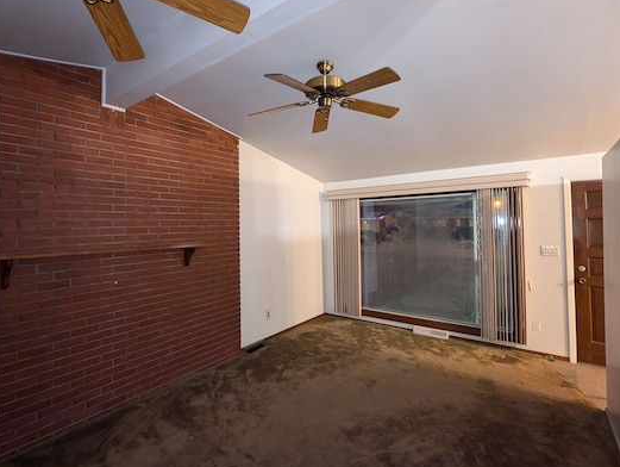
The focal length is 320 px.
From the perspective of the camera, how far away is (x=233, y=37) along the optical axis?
1.63m

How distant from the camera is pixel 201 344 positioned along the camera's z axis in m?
3.25

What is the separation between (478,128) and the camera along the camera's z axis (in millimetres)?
2876

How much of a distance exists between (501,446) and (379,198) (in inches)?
122

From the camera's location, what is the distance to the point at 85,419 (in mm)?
2420

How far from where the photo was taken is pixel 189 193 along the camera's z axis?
313 centimetres

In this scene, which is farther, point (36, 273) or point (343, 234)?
point (343, 234)

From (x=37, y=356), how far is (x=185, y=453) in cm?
122

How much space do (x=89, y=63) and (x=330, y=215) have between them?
3.47 m

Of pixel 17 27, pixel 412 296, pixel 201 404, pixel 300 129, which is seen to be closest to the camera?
pixel 17 27

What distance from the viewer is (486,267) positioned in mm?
3789

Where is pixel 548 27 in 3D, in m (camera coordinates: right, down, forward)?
(1.29, -1.12, 1.71)

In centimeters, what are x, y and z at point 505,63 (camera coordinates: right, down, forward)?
(124, -109, 202)

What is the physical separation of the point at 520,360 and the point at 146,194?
404cm

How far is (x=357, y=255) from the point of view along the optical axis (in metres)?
4.76

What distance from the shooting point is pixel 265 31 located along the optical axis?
1.56m

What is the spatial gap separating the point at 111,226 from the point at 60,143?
709 millimetres

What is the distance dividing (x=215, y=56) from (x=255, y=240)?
2338 mm

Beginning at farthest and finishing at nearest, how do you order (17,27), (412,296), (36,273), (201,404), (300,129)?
(412,296)
(300,129)
(201,404)
(36,273)
(17,27)

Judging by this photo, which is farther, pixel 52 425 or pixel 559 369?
pixel 559 369

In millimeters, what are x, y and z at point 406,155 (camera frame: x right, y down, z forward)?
(1089, -898, 3613)

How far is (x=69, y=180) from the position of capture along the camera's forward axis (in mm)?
2307

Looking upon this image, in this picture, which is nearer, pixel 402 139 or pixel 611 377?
pixel 611 377
